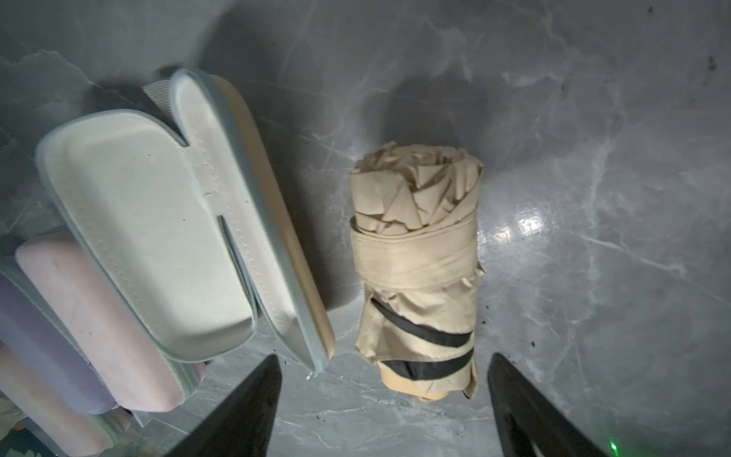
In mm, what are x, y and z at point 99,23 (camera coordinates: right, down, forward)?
(-174, -116, 160)

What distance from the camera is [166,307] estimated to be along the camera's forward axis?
8.07 inches

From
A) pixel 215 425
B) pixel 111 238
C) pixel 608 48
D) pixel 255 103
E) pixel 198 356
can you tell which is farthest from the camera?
pixel 198 356

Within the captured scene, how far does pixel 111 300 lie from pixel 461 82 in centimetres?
27.8

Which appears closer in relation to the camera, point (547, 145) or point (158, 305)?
point (547, 145)

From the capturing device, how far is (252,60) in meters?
0.150

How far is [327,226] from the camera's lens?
0.600 ft

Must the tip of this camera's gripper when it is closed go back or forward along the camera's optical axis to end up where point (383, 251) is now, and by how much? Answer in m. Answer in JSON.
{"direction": "forward", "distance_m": 0.032}

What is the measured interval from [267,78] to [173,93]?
48 mm

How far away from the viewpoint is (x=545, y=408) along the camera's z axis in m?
0.070

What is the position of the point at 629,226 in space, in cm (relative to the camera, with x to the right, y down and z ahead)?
(14.1, 0.2, 14.3)

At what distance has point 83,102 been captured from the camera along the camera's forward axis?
184mm

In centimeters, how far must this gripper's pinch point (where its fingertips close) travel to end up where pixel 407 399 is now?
17.2

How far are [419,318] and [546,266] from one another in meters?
0.090

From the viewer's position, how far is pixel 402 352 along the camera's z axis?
141 mm

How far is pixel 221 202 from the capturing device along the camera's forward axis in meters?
0.185

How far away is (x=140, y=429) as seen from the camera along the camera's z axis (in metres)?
0.369

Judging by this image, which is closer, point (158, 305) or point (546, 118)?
point (546, 118)

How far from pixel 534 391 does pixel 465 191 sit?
0.072 m

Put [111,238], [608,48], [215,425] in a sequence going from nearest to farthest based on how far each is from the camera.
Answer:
[215,425] → [608,48] → [111,238]

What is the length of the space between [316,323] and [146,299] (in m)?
0.146

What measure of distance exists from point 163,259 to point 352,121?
0.587 ft

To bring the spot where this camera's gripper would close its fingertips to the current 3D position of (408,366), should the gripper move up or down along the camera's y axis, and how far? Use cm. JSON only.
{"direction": "down", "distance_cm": 2.6}

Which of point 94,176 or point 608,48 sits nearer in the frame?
point 608,48

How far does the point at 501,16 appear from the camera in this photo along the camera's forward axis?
0.121 meters

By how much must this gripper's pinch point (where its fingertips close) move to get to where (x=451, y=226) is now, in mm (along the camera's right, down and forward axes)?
(34, -49, 23)

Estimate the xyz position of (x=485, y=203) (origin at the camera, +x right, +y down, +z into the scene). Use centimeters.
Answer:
(6.5, -1.1, 15.4)
